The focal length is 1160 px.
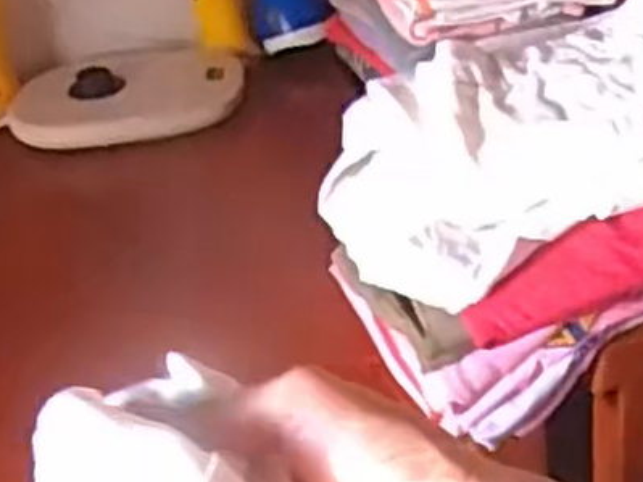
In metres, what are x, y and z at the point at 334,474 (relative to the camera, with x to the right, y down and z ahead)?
(0.004, 0.072, 0.360)

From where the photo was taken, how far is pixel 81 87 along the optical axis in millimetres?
1204

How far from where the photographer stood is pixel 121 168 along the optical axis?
4.045 feet

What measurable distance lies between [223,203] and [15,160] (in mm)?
207

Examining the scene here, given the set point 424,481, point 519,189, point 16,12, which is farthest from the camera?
point 16,12

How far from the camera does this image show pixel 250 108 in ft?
4.10

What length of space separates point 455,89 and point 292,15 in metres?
0.57

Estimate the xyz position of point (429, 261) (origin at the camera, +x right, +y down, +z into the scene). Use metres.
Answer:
(0.063, 0.012, 0.676)

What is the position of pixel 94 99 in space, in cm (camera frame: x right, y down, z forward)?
(-22.4, -14.2, 121.3)

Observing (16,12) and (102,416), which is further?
(16,12)

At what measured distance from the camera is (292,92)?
4.104 feet

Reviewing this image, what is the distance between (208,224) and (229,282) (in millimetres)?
65

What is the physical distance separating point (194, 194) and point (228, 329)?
0.15 m

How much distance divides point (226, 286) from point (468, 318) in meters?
0.62

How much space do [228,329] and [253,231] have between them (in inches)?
4.24

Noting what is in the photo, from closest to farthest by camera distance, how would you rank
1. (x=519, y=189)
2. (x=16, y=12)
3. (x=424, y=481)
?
(x=424, y=481)
(x=519, y=189)
(x=16, y=12)

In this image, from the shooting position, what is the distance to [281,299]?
4.163 feet

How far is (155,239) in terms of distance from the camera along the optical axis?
1242mm

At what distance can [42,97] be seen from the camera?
47.49 inches

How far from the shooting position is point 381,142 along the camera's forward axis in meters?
0.79

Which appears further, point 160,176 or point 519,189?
point 160,176

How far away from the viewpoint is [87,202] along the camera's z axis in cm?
122.3
